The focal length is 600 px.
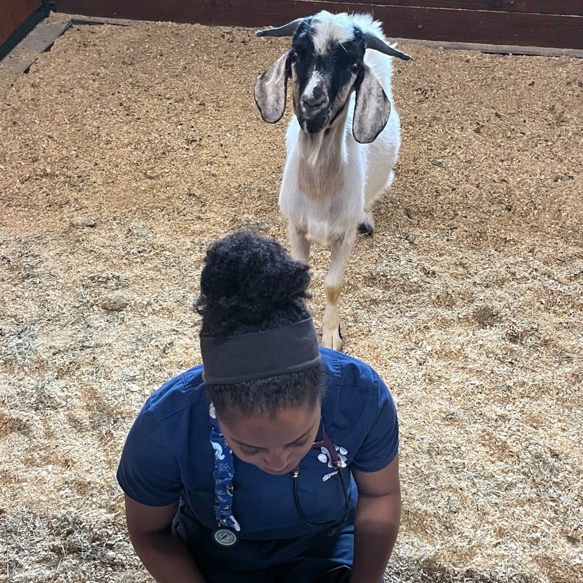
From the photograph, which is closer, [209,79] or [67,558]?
[67,558]

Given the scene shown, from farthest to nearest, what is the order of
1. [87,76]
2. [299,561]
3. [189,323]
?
[87,76], [189,323], [299,561]

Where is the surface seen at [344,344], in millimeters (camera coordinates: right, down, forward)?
(248, 251, 2850)

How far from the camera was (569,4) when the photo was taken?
4988 mm

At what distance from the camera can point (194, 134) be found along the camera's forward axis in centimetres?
419

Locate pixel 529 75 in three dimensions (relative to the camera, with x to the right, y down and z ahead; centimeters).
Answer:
(188, -170, 476)

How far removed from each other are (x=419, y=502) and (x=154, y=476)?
120cm

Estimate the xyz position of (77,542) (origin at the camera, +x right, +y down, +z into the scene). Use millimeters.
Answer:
(-724, 850, 2043)

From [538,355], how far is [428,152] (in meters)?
1.82

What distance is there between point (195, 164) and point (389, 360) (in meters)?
1.98

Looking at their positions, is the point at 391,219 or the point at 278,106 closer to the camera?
the point at 278,106

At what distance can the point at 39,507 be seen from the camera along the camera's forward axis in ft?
7.02

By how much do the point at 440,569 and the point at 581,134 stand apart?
3.34m

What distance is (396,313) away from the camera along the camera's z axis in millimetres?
2979

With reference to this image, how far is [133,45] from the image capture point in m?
5.07

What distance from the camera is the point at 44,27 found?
5.28m

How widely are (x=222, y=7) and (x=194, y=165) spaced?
217 cm

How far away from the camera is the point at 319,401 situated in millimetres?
1241

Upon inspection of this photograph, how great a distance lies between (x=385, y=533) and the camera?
1506mm

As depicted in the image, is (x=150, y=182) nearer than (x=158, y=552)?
No

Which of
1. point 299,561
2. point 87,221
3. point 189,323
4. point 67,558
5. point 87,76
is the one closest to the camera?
point 299,561

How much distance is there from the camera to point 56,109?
4328 millimetres

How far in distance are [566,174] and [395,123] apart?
1.32 metres
